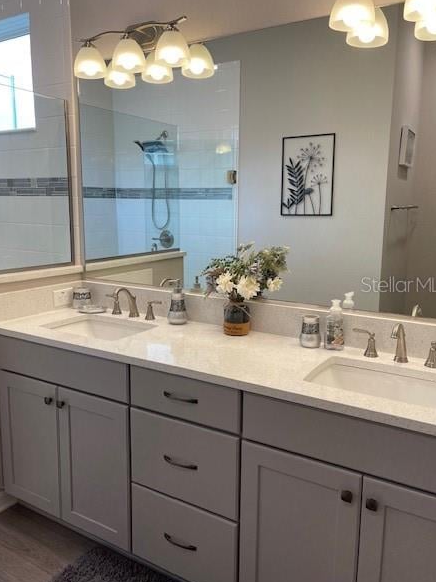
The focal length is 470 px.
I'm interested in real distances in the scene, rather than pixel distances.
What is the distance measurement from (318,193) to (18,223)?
169cm

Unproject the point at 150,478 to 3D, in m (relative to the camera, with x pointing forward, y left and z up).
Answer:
(1.68, 0.24, -0.66)

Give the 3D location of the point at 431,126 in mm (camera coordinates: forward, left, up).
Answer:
(1557, -704, 543)

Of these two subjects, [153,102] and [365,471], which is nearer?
[365,471]

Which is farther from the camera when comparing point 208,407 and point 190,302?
point 190,302

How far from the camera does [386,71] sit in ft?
5.36

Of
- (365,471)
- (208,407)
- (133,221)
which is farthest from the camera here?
(133,221)

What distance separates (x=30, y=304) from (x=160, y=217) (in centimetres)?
74

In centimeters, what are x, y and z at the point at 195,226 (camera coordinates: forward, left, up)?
(217, 10, 30)

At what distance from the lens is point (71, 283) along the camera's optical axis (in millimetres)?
2458

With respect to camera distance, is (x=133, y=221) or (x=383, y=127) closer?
(x=383, y=127)

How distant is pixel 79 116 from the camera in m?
2.43

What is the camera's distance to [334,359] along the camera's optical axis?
1.66 metres

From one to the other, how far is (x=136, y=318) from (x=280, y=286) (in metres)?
0.73

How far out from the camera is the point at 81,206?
2505 millimetres

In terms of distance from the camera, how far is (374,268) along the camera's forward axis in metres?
1.74

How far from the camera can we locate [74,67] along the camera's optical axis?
2294 millimetres

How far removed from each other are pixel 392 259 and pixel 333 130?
523 mm

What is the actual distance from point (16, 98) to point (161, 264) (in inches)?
49.1

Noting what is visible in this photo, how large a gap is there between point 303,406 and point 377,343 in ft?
1.72

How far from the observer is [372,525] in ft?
4.17

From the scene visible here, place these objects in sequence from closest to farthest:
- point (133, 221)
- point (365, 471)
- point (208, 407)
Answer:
point (365, 471) < point (208, 407) < point (133, 221)

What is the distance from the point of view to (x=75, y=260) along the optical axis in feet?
8.28
